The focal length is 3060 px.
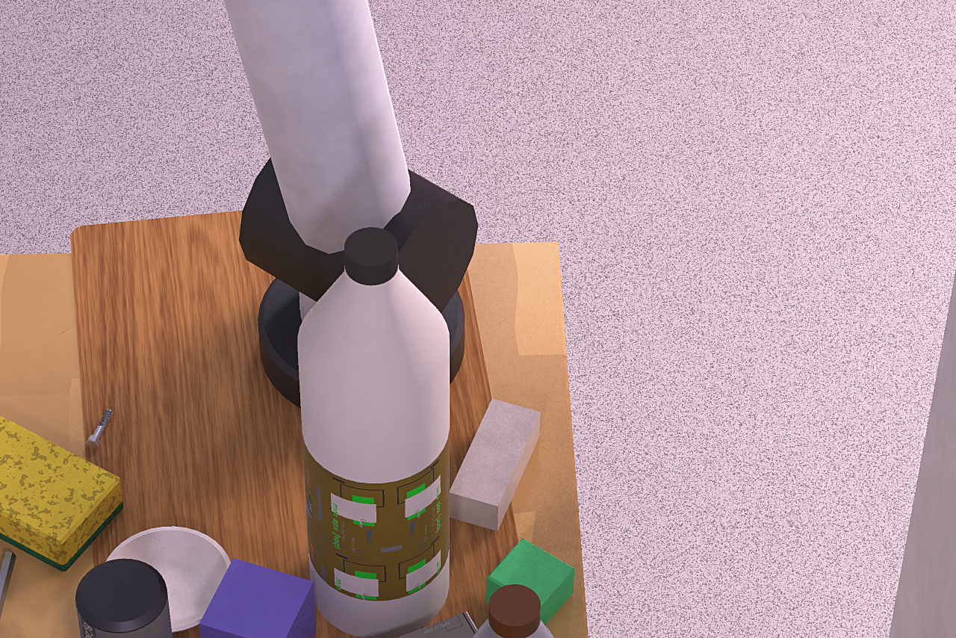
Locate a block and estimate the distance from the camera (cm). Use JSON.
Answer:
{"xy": [535, 576], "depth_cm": 190.9}

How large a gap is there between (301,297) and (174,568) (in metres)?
0.205

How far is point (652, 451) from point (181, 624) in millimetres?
1091

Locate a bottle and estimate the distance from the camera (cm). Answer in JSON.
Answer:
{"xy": [376, 445], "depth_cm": 177.0}

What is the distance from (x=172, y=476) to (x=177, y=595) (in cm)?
10.0

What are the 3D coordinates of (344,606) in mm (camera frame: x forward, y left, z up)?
(1894, 83, -178)

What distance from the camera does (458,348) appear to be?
2.038m

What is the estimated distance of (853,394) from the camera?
2.989 m

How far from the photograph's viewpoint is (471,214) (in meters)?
1.976

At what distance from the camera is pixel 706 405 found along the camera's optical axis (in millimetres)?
2978

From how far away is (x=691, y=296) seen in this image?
10.086ft

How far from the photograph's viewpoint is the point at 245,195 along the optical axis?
3164mm

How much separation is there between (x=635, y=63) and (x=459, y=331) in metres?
1.305

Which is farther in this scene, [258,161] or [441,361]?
[258,161]

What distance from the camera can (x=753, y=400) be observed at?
2.983 meters

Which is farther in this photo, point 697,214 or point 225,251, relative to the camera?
point 697,214

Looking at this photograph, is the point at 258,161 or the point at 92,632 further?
the point at 258,161

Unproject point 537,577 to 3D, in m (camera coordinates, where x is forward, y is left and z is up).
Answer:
(1.909, -0.037, -0.161)

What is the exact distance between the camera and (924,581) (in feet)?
7.725
